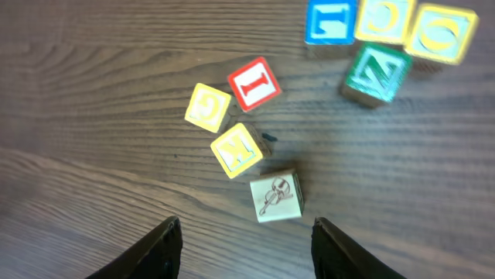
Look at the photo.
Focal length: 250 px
the blue block located at column 330, row 18 horizontal offset from tool tip: Right by 5 cm
gripper line to the yellow block located at column 210, row 100, vertical (wrist cam): Up by 2 cm
tool tip to the small wooden block located at column 275, row 189 along axis: 7 cm
the yellow block located at column 210, row 100 horizontal side vs hand: Left
lateral correction for the yellow-edged block located at column 384, row 16: Right
lateral correction for the small wooden block located at column 275, row 189: Right
